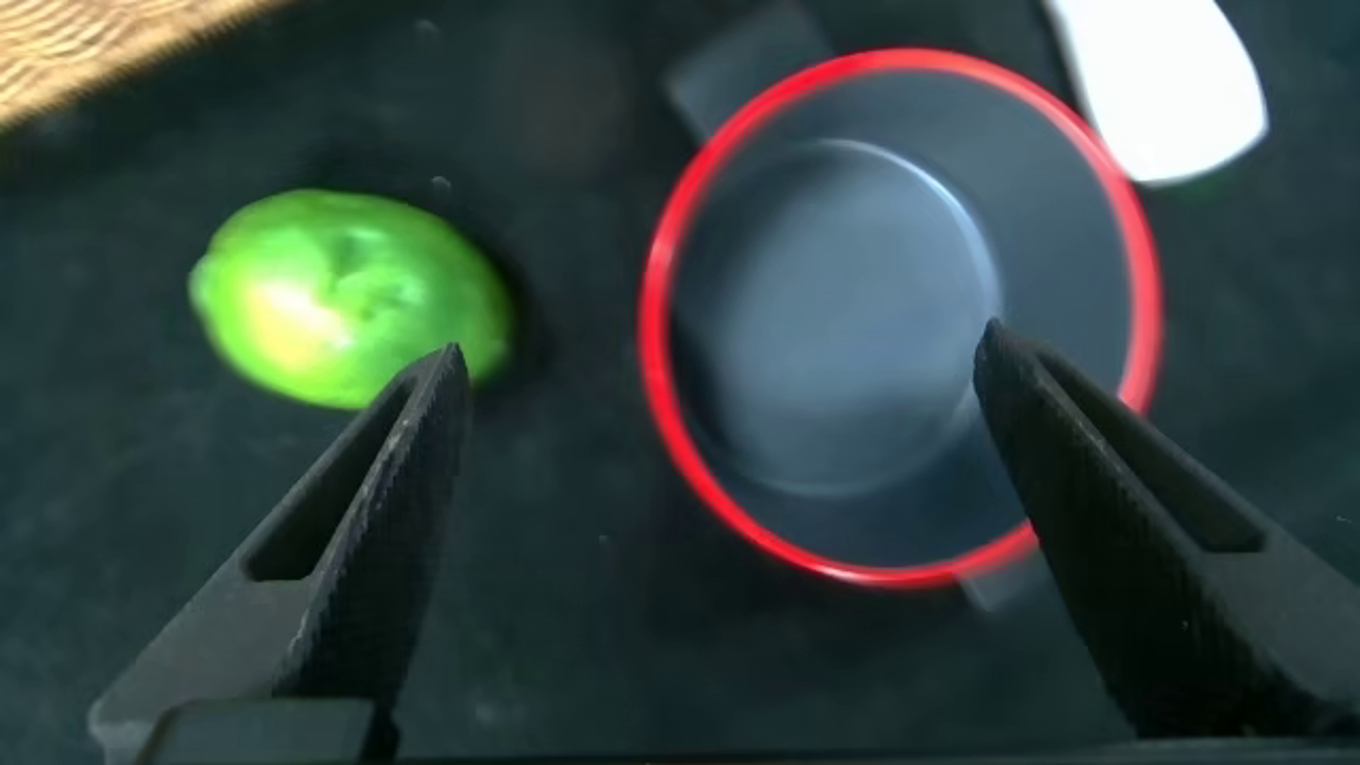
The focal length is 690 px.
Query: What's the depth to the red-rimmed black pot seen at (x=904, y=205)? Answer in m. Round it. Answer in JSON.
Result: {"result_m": 0.25}
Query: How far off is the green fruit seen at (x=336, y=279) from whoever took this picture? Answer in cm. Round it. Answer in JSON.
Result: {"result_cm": 18}
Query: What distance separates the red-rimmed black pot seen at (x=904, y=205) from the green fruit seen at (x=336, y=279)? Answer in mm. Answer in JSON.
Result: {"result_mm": 192}
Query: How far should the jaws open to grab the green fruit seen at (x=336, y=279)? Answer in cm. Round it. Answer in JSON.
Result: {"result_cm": 6}
